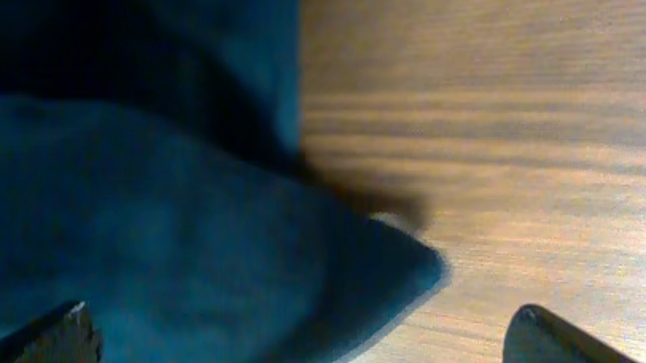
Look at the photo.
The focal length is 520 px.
Would you say the navy cloth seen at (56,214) is less than 300 mm from the gripper's fingertips? Reply YES or NO. YES
